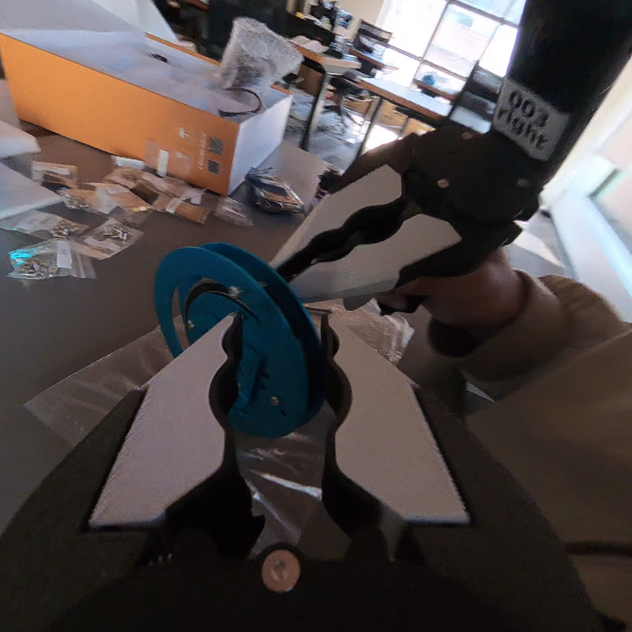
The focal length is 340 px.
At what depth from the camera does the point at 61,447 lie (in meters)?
0.173

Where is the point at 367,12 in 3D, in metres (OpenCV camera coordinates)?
(0.593, -3.876, 4.988)

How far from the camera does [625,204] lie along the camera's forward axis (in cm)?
347.6

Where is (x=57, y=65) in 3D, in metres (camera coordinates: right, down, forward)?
(-0.298, -0.280, 0.394)

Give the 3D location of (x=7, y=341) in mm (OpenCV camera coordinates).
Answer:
(-206, 18, 207)

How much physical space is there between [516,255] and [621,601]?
347.2cm

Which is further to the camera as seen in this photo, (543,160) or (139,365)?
(139,365)

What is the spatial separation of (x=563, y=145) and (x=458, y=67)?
613.9cm

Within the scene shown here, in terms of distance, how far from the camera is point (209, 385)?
90mm

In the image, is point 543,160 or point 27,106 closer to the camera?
point 543,160

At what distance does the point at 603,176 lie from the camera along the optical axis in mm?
4357

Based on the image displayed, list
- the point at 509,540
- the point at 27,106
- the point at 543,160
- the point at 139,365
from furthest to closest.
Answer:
the point at 27,106 → the point at 139,365 → the point at 543,160 → the point at 509,540

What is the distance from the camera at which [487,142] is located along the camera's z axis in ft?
0.710

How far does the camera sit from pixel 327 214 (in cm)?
18.9

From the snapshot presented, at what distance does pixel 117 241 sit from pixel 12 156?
0.591 ft

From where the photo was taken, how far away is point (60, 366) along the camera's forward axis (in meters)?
0.208

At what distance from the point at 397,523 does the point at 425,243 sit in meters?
0.150

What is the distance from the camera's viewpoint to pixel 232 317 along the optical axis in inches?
4.89

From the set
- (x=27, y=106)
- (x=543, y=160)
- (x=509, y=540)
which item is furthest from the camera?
(x=27, y=106)

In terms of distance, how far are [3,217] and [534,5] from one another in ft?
1.276

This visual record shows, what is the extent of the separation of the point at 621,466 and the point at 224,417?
0.714 feet

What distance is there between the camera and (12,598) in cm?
4.3

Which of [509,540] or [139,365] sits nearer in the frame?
[509,540]
